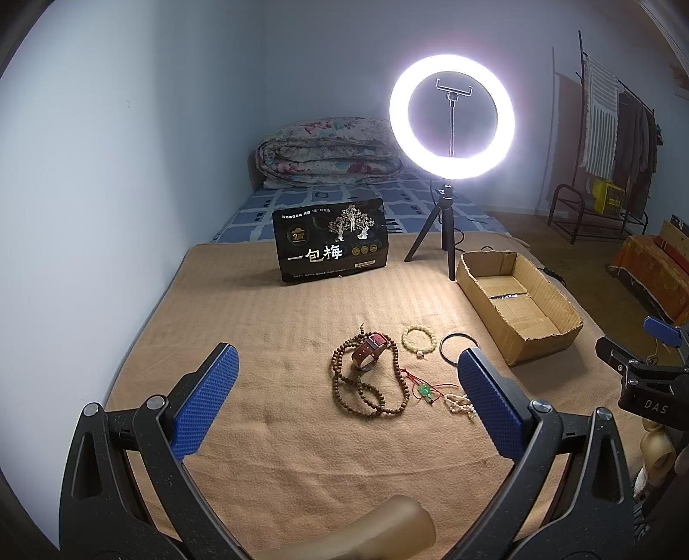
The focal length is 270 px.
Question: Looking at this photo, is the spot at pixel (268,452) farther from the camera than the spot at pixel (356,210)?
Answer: nope

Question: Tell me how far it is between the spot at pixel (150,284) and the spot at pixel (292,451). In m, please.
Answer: 0.464 m

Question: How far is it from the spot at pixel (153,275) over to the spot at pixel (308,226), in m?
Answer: 0.374 m

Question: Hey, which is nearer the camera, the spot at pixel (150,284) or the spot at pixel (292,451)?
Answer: the spot at pixel (292,451)

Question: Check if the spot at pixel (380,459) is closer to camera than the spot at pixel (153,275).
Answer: yep

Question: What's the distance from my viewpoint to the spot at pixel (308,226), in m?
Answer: 0.523 m

